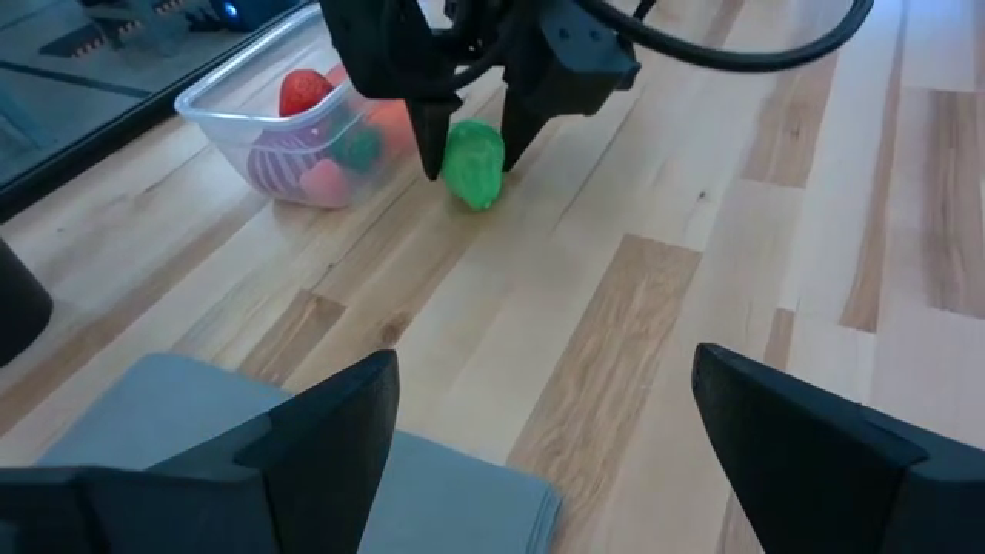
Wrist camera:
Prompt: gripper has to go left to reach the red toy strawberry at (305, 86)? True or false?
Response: true

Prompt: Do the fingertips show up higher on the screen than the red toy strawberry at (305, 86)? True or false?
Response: false

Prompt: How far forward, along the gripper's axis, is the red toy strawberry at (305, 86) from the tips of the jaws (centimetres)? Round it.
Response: 30 cm

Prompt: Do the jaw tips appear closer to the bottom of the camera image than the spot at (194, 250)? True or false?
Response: true

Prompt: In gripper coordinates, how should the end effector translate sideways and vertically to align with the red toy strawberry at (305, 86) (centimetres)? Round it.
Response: left by 16 cm and up by 7 cm

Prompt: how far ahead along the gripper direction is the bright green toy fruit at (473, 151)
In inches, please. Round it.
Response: 9 in

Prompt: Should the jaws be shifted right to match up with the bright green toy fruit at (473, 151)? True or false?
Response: false

